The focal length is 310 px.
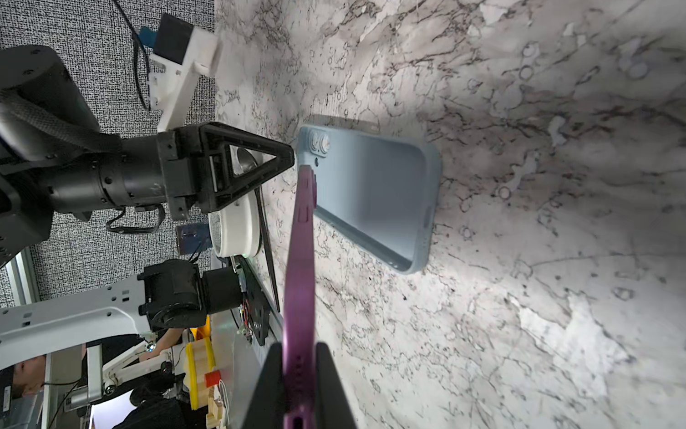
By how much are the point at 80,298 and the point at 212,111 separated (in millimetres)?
439

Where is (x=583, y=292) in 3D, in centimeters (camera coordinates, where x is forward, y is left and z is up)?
(12.9, -8.7, -2.6)

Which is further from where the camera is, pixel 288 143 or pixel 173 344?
pixel 173 344

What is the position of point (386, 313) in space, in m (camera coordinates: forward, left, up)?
(0.221, -0.028, -0.062)

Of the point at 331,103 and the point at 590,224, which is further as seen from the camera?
the point at 331,103

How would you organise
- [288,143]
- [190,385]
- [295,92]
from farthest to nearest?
[190,385] > [288,143] > [295,92]

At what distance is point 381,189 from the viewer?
0.677 feet

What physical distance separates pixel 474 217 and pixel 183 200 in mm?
194

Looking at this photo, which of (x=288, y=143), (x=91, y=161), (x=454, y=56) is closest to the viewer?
(x=454, y=56)

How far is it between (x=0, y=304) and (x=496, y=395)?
871 mm

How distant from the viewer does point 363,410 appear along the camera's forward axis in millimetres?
258

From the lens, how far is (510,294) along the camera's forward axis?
0.495ft

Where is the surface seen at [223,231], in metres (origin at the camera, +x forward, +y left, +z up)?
(0.390, 0.160, -0.020)

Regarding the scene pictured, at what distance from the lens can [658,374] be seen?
116 mm

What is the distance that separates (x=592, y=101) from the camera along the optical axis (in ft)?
0.383

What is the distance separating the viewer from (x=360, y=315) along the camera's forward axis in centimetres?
24.6

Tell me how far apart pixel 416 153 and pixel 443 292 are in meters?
0.073

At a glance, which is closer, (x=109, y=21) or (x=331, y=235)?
(x=331, y=235)

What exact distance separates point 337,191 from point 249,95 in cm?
24.5

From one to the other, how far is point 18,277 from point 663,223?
0.866 m

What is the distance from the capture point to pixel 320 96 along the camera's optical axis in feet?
0.848

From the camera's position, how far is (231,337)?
0.624 meters

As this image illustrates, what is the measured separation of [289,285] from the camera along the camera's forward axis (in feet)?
0.255
